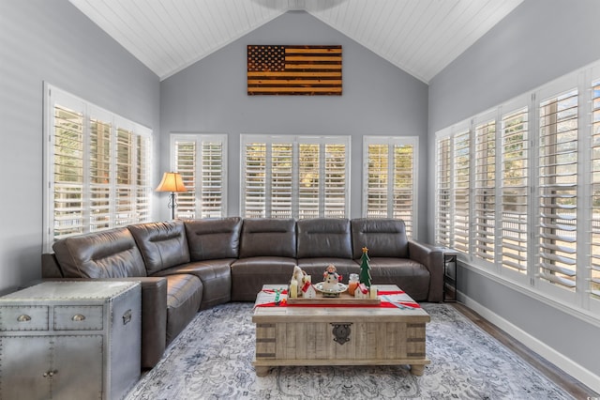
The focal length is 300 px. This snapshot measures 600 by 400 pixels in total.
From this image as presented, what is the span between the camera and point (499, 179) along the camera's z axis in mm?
3100

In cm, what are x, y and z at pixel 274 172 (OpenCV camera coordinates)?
(-41, -44, 482)

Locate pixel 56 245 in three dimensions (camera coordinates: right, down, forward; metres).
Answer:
(-1.97, 0.37, 2.43)

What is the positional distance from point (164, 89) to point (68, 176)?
245 centimetres

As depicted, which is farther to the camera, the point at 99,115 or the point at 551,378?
the point at 99,115

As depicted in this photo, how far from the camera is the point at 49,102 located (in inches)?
103

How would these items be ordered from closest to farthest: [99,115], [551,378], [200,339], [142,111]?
[551,378] → [200,339] → [99,115] → [142,111]

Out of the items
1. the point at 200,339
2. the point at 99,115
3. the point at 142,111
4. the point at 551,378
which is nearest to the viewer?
the point at 551,378

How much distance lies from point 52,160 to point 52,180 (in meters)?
0.18

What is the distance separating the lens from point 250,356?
2.51 meters

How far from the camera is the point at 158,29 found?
12.3 ft

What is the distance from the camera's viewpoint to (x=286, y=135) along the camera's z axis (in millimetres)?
4824

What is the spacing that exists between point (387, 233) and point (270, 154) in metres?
2.18

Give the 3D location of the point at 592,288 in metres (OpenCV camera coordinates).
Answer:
(2.07, 0.62, 2.12)

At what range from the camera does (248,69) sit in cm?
475

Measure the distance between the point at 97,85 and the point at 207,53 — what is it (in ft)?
6.39

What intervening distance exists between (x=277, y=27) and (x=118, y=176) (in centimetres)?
326

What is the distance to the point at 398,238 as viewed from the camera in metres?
4.32

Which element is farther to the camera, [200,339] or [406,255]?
[406,255]

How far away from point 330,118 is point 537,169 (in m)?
2.92

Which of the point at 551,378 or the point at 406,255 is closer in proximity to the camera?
the point at 551,378

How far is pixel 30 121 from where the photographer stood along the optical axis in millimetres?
2453

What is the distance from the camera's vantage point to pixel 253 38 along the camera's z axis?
4766mm
